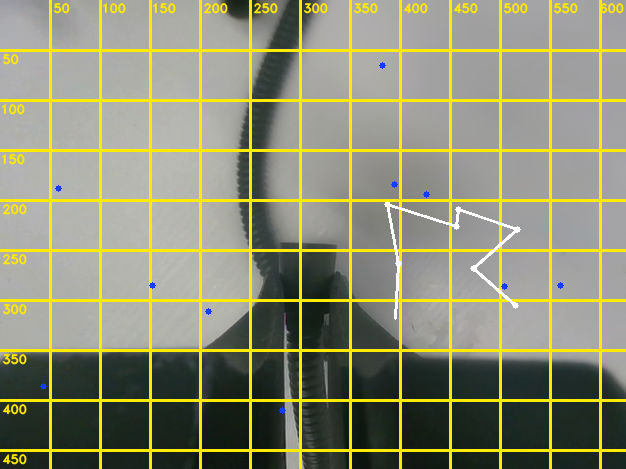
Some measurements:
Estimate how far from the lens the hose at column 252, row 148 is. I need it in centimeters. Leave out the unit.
19.7

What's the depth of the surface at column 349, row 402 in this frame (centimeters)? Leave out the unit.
5.2

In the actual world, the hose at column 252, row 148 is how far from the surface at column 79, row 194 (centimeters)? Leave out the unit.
10.7

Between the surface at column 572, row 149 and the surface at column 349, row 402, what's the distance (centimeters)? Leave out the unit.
18.4

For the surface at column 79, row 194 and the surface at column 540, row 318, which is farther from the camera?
surface at column 79, row 194

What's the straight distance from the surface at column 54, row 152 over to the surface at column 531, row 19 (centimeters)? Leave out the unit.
26.5

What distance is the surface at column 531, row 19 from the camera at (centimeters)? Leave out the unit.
18.2

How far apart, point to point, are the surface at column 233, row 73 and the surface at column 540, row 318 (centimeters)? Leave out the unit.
19.8

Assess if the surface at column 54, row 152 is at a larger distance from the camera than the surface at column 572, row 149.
yes

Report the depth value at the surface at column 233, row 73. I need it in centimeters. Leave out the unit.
20.5

